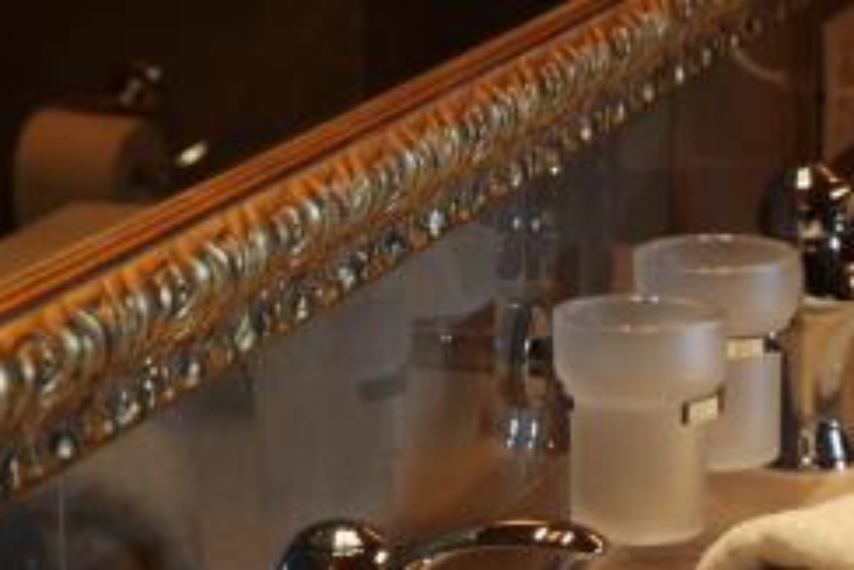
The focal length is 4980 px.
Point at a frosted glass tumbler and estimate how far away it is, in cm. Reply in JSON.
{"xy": [638, 410], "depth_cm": 200.9}
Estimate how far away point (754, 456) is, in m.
2.172
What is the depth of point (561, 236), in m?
2.076
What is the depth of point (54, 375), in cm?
159.1
